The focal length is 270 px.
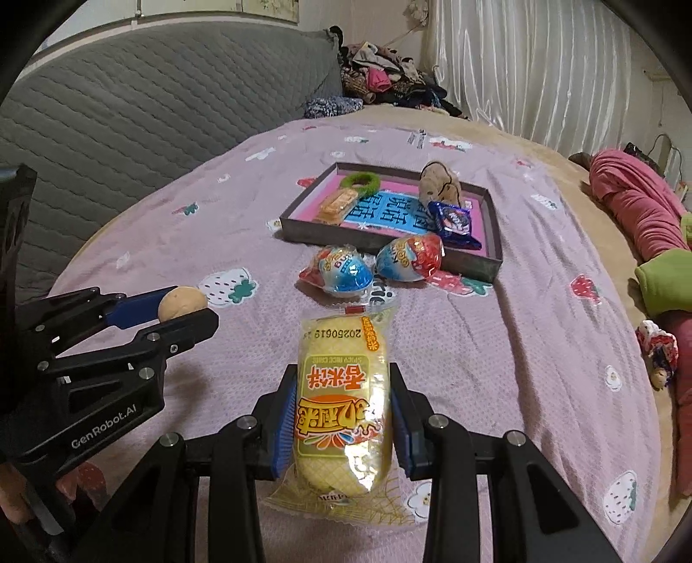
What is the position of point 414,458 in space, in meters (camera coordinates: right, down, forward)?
(0.021, 0.046, 0.067)

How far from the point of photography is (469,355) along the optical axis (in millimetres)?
224

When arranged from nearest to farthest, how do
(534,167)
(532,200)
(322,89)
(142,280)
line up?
1. (142,280)
2. (532,200)
3. (534,167)
4. (322,89)

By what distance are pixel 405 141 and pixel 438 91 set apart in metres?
1.626

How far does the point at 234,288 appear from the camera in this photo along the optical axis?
0.967ft

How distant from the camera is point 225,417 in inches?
7.42

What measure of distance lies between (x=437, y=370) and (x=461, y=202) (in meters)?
0.290

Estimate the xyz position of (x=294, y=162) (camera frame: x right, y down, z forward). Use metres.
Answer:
(-0.117, -0.331, 0.558)

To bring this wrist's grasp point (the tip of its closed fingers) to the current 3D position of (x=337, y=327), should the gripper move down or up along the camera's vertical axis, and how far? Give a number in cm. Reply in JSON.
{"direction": "up", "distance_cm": 2.6}

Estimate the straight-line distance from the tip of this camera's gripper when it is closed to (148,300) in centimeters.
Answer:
13.2

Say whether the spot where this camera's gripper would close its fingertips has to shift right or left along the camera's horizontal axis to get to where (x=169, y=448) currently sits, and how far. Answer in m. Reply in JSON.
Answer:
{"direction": "left", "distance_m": 0.055}

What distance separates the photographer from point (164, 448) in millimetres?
59

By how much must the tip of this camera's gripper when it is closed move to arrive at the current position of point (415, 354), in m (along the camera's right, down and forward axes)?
(0.063, 0.010, 0.098)

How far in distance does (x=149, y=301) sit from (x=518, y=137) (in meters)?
1.750

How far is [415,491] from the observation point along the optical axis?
15.0 cm

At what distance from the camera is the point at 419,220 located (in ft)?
1.277

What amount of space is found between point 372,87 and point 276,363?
183.6 centimetres

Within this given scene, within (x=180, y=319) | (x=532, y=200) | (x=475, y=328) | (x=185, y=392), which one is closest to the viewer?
(x=180, y=319)

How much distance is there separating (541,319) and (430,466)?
277 mm

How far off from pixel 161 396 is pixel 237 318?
0.184 m

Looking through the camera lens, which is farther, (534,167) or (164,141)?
(534,167)

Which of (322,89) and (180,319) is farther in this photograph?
(322,89)

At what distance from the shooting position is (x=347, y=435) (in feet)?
0.283

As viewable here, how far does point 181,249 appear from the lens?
1.137ft

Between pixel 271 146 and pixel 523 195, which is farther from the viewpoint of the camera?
pixel 271 146

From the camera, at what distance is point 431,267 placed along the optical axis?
27.4 centimetres

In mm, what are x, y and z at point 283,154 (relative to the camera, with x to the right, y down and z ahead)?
(-154, -379, 595)
